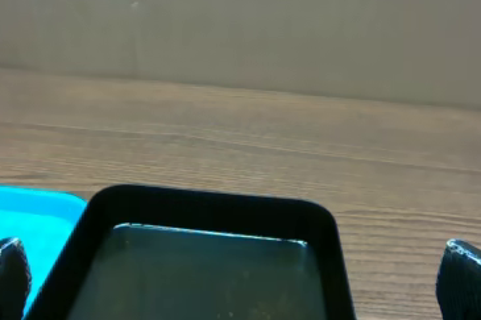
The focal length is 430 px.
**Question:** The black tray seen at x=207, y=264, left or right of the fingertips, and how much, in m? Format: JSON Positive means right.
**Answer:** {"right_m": -0.019}

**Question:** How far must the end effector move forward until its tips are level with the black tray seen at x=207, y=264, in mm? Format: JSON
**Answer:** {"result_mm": 172}

